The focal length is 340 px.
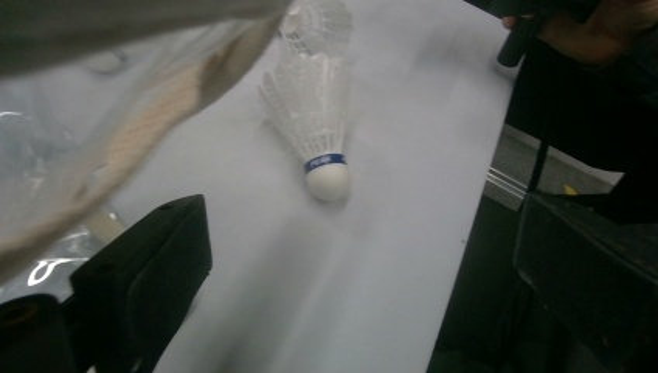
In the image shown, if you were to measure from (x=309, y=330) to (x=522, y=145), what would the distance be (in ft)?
5.714

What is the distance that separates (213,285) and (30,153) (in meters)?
0.123

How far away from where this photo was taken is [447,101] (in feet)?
1.028

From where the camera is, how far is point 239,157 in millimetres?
213

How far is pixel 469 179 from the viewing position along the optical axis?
0.828 feet

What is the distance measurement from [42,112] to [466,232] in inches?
10.59

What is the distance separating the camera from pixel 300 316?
0.162 metres

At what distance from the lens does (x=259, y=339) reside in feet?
0.496

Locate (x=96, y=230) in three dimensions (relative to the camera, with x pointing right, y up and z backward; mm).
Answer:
(-103, -19, -149)

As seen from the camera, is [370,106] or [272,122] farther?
[370,106]

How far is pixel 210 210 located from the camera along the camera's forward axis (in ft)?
0.605

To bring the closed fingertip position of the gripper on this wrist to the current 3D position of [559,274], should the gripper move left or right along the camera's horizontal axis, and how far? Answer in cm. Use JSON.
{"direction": "right", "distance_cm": 3.7}

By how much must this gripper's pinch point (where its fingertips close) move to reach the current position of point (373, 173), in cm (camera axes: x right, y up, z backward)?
(2.1, 1.7, -11.9)

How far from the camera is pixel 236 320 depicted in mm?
154

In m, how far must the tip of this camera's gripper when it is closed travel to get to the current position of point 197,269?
0.053

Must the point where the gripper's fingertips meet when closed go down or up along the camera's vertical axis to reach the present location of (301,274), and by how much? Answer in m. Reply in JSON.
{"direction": "down", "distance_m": 0.038}

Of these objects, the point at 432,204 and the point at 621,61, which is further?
the point at 621,61

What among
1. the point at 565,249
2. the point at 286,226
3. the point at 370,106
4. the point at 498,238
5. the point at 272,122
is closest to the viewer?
the point at 565,249

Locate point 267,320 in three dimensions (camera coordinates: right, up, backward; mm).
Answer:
(-29, -62, -157)

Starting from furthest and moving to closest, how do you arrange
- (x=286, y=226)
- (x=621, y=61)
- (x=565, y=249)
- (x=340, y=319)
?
(x=621, y=61) > (x=286, y=226) > (x=340, y=319) > (x=565, y=249)

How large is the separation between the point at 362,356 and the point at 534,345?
0.244 meters

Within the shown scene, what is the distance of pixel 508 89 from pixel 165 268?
0.383 meters

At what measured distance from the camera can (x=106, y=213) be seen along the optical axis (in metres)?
0.159

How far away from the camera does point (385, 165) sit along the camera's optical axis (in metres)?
0.241

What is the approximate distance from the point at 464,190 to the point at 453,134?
61 millimetres

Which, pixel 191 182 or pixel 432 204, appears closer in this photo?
pixel 191 182

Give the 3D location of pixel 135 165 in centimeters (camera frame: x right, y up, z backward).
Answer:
(-11.0, 1.2, -19.1)
